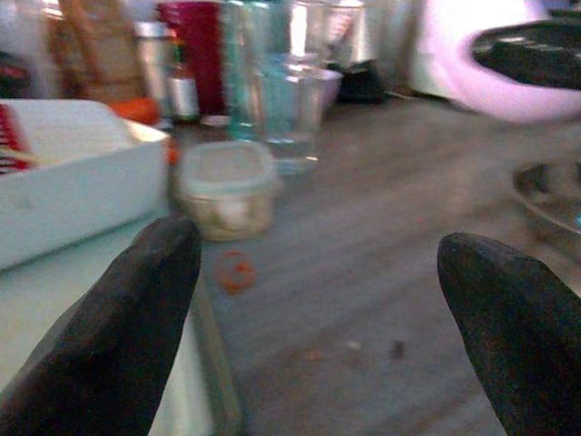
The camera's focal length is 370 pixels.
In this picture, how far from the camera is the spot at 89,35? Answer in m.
About 0.455 m.

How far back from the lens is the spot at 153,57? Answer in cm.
It's about 49.7 cm away.

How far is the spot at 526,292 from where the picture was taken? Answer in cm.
About 6.7 cm.

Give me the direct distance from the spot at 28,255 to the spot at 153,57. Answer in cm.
~36.2 cm

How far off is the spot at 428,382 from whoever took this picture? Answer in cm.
About 16.5 cm from the camera.

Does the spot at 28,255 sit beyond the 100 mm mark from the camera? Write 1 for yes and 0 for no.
1

